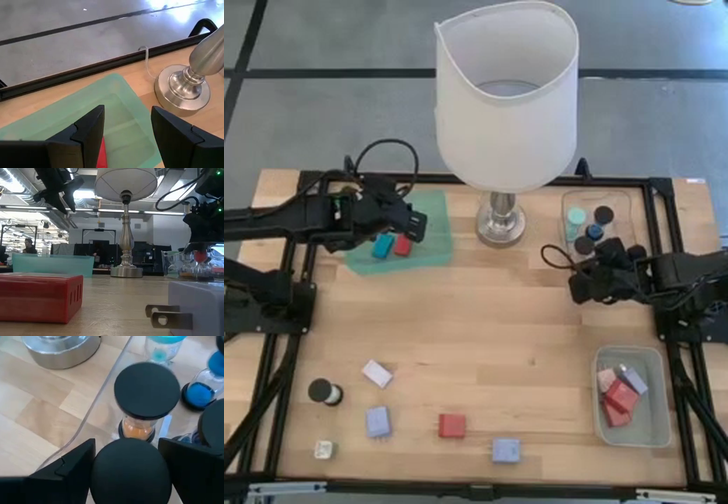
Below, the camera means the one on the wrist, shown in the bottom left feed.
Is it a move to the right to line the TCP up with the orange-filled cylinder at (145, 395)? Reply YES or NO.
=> YES
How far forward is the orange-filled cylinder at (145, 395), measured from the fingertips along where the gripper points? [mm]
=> About 7 millimeters, forward only.
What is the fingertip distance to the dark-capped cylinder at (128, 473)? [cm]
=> Roughly 3.3 centimeters.
